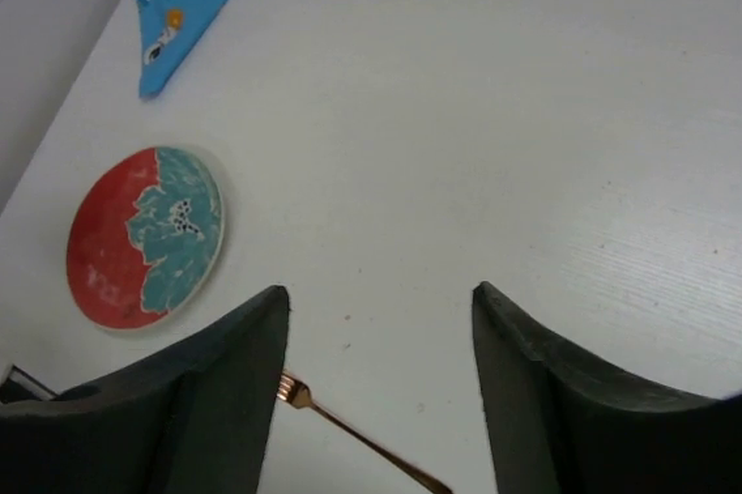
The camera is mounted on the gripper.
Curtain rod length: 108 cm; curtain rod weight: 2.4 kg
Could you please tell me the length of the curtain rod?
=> The curtain rod is 108 cm long.
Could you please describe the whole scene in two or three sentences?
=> A whitish, lightly speckled tabletop is seen from above, with two dark gripper fingers reaching in from the bottom corners. A round red and teal dish with a floral pattern sits on the left, and a copper-coloured fork lies near the bottom centre. Part of a blue item with a printed design is visible at the top left.
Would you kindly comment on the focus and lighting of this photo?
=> The image is a little soft and rather dimly lit, with a faint glow on the pale surface.
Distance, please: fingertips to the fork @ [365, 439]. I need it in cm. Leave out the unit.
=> 35.2
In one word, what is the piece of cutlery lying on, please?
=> Table
